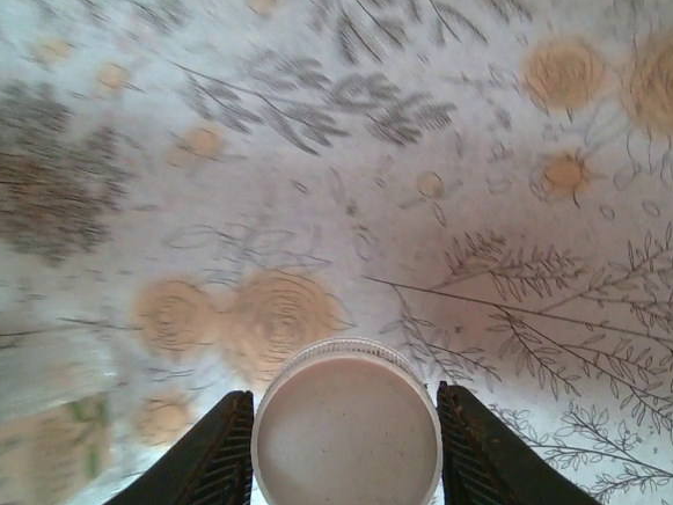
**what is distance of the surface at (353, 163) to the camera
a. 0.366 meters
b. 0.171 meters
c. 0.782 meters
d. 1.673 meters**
b

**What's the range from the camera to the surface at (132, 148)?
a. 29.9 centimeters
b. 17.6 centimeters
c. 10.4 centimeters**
b

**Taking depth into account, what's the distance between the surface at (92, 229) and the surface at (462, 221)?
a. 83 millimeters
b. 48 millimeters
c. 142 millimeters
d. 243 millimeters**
c

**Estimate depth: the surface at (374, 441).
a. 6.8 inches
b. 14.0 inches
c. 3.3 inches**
c

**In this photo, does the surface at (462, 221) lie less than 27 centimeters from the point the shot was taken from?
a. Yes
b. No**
a

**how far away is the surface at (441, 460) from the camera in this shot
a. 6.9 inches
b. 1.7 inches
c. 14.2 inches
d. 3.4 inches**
d

